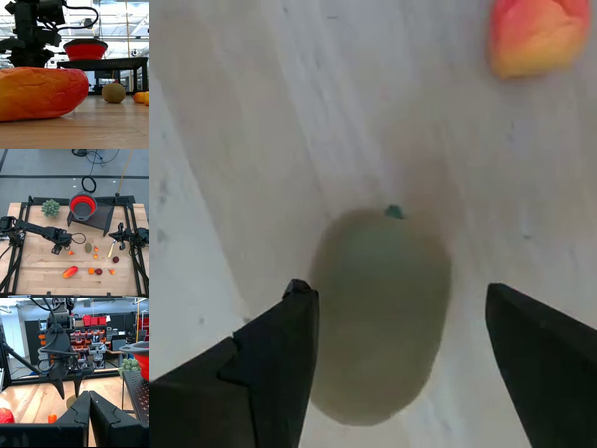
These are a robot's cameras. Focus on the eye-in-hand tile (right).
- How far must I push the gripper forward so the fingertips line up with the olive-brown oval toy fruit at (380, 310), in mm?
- About 19mm.
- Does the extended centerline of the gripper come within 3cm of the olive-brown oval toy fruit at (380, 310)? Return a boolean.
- True
